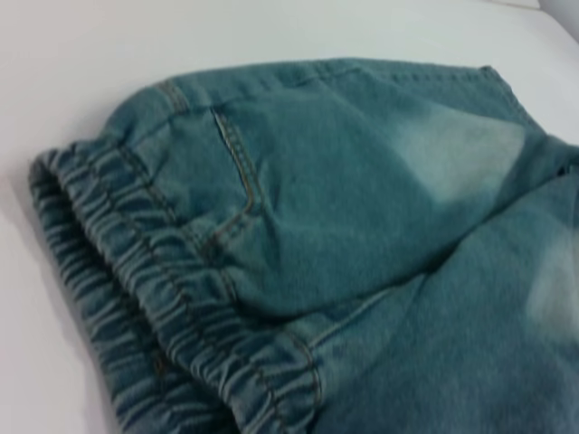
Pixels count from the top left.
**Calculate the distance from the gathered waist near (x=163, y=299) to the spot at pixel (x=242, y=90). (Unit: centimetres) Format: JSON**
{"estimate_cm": 16.8}

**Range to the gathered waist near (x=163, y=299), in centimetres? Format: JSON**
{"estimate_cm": 23.7}

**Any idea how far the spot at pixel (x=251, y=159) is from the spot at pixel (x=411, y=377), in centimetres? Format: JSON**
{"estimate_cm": 15.0}

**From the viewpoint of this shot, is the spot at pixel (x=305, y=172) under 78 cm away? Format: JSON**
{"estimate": true}

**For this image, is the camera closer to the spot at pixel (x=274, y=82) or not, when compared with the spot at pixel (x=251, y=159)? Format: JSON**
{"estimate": false}

